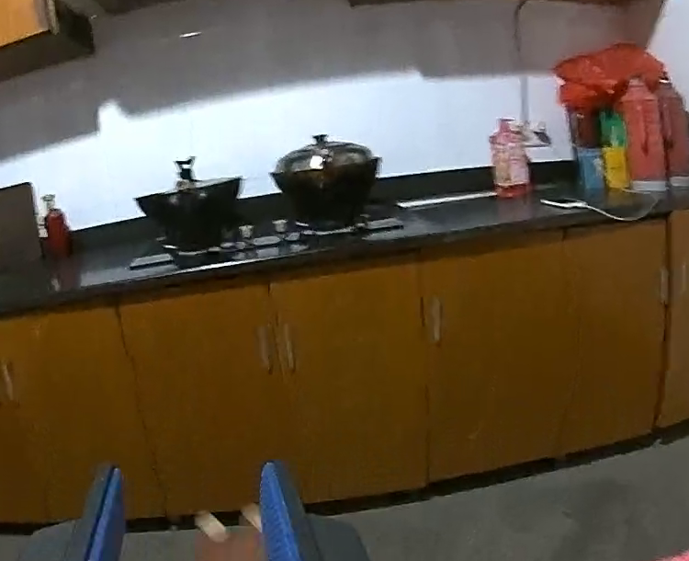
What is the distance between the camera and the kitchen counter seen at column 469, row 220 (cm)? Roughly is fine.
The estimated depth of the kitchen counter seen at column 469, row 220 from the camera is 146 cm.
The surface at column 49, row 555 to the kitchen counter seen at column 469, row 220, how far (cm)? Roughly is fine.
The distance separating the surface at column 49, row 555 and the kitchen counter seen at column 469, row 220 is roughly 145 cm.
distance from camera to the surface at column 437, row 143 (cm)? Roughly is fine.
In this image, the depth of the surface at column 437, row 143 is roughly 188 cm.
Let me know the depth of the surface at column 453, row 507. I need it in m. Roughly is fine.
Relative to the camera, the surface at column 453, row 507 sits at a depth of 1.49 m.
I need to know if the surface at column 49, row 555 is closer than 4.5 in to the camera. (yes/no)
yes
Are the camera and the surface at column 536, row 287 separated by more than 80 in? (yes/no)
no
